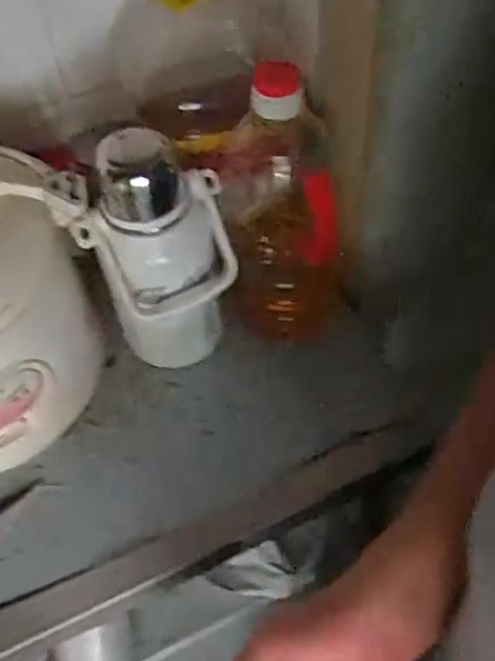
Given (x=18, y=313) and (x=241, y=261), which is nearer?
(x=18, y=313)

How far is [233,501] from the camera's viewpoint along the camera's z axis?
58.3 centimetres

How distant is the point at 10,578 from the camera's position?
56.4 centimetres

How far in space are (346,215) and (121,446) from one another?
292 millimetres

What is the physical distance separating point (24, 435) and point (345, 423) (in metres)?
0.279

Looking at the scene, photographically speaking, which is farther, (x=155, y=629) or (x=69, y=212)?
(x=155, y=629)

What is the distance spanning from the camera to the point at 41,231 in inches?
20.82

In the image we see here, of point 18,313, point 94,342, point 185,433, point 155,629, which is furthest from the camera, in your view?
point 155,629

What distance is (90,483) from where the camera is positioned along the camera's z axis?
60.2 cm

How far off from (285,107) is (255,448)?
300mm

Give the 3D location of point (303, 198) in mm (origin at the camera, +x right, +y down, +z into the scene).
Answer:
(47, -111, 553)

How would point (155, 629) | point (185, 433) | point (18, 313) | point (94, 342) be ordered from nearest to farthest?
point (18, 313) → point (94, 342) → point (185, 433) → point (155, 629)

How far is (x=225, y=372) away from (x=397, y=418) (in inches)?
6.64

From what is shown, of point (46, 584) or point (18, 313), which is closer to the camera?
point (18, 313)

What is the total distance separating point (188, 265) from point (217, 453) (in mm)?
176

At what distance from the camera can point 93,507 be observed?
58.9 centimetres

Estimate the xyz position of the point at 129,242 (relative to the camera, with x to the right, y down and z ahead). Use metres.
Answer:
(-0.094, -0.070, 0.527)

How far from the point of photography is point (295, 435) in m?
0.612

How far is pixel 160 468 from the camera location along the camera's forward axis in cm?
60.6

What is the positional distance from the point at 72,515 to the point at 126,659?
0.259 meters

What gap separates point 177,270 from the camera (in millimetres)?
549

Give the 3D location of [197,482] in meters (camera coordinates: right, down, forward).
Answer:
(-0.043, 0.132, 0.595)

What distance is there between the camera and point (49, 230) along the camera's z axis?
53.2 centimetres
